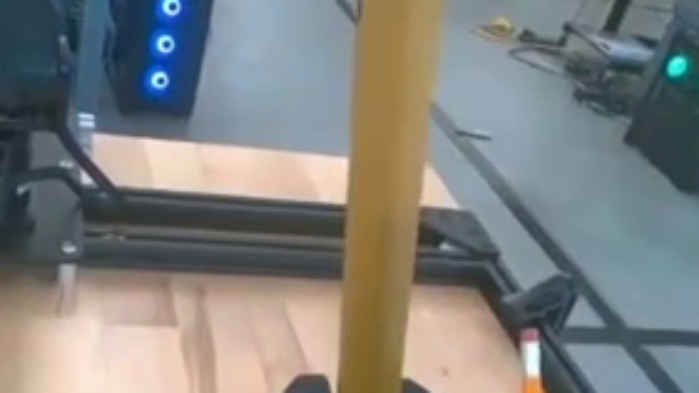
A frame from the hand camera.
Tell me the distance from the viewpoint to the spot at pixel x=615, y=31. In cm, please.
The depth is 450.2 cm.
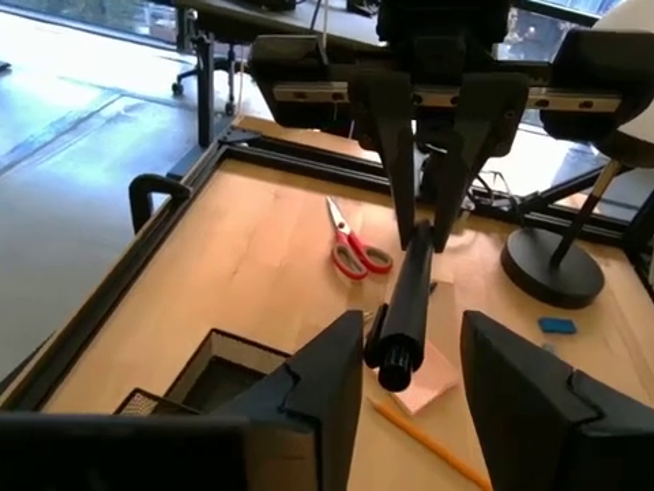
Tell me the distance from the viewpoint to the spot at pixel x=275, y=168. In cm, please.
The depth is 75.8 cm.
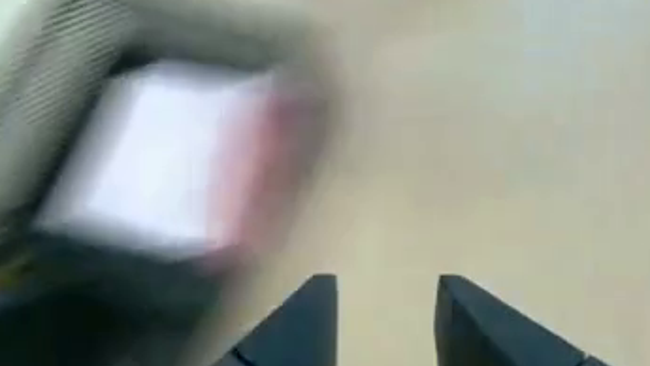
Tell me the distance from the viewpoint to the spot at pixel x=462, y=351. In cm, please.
The depth is 8.8 cm.
